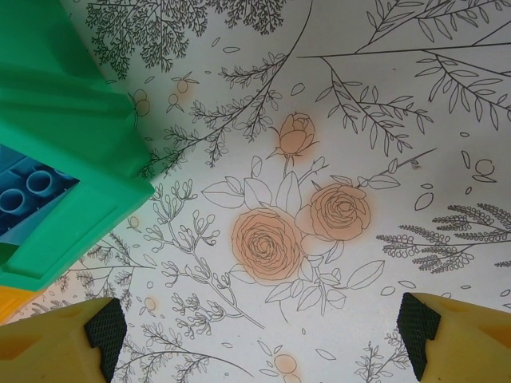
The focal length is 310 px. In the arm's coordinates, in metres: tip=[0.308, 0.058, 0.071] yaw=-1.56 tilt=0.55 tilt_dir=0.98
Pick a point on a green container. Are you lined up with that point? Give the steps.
Green container: pixel (72, 120)
Going straight down, the gripper lands at: (316, 250)
Error right in the picture: about -0.096 m
Error up in the picture: about 0.062 m
Picture right, in the arm's axes = (cos(yaw), sin(yaw)) = (cos(-1.56), sin(-1.56)) = (0.011, -1.000)
Picture up, in the arm's axes = (-sin(yaw), cos(yaw)) = (1.000, 0.011)
Move = error right * picture right + error up * picture up = -0.096 * (0.011, -1.000) + 0.062 * (1.000, 0.011) = (0.061, 0.097) m
Target = tip + move = (0.308, 0.058) + (0.061, 0.097) = (0.369, 0.155) m
Length of the move = sqrt(0.061^2 + 0.097^2) = 0.115 m
Lined up (within 0.02 m)? 0.115 >= 0.02, so no
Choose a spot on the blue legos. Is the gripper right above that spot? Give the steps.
Blue legos: pixel (28, 191)
Going straight down, the gripper lands at: (316, 250)
Error right in the picture: about -0.147 m
Error up in the picture: about 0.027 m
Picture right, in the arm's axes = (cos(yaw), sin(yaw)) = (cos(-1.56), sin(-1.56)) = (0.011, -1.000)
Picture up, in the arm's axes = (-sin(yaw), cos(yaw)) = (1.000, 0.011)
Move = error right * picture right + error up * picture up = -0.147 * (0.011, -1.000) + 0.027 * (1.000, 0.011) = (0.025, 0.147) m
Target = tip + move = (0.308, 0.058) + (0.025, 0.147) = (0.333, 0.205) m
Length of the move = sqrt(0.025^2 + 0.147^2) = 0.149 m
Lined up (within 0.02 m)? 0.149 >= 0.02, so no
